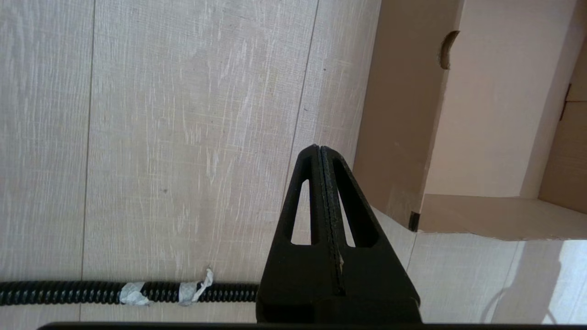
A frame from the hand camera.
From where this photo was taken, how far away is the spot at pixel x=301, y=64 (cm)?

31.6 cm

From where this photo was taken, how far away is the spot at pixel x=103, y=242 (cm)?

30.7 cm

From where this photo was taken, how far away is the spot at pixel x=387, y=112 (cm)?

29.9 cm

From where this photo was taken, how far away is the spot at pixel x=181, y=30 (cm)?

28.1 cm

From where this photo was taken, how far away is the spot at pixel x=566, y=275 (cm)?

51.8 cm

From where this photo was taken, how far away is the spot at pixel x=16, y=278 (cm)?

29.4 cm

